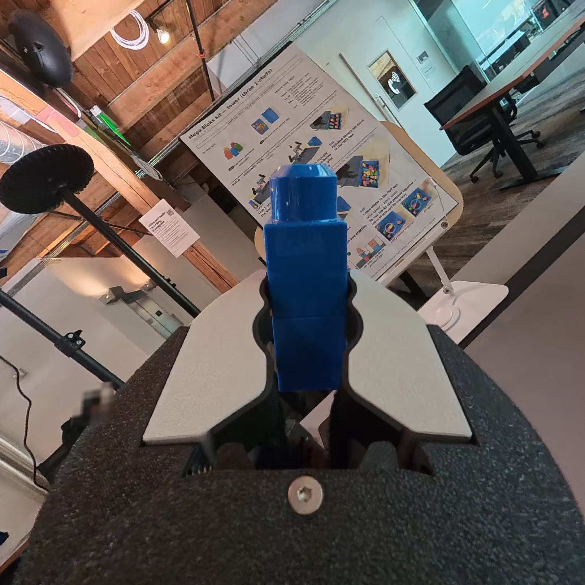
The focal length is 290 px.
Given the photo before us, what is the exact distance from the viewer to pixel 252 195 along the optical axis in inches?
20.52

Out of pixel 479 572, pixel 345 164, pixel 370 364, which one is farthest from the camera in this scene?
pixel 345 164

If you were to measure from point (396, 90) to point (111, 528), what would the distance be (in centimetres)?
588.0

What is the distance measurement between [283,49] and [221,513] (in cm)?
70.6

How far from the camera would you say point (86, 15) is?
7.757 ft

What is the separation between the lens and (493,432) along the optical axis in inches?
2.38

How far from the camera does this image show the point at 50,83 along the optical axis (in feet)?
7.11

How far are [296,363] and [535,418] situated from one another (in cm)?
34.0

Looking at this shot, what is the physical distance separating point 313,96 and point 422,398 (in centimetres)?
60.3

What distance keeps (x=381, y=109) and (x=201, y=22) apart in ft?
8.99

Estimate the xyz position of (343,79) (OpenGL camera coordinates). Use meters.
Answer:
(0.818, 3.322, -4.465)

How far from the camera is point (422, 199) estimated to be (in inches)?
19.75

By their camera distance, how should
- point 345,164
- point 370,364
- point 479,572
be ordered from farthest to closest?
point 345,164 > point 370,364 > point 479,572

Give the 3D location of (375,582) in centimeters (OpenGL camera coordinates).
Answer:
(1.2, -4.0, -4.0)

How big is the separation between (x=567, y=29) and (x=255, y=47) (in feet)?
12.42

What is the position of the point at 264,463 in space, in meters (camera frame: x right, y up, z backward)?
(-0.036, -0.242, -0.418)

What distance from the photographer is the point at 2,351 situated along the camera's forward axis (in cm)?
438.8

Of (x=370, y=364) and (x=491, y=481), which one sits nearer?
(x=491, y=481)

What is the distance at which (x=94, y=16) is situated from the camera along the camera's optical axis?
2.37 metres

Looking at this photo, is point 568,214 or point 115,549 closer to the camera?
point 115,549

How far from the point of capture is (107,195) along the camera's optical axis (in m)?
4.38

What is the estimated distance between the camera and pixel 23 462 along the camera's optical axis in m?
4.44

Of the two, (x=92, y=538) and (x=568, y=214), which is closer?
(x=92, y=538)
